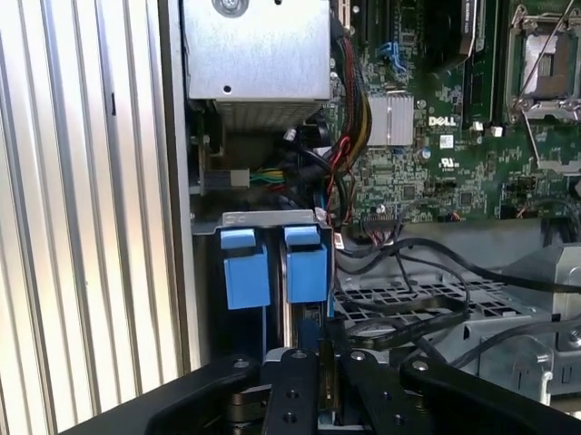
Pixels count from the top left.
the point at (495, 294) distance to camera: 31.6 centimetres.
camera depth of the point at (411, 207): 33.0 centimetres.
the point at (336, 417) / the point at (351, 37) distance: 28.8 centimetres.
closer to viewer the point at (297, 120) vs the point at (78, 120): The point at (297, 120).
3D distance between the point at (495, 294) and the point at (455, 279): 4.2 centimetres.
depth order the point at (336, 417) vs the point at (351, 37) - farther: The point at (351, 37).
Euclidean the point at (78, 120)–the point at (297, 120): 19.4 centimetres.
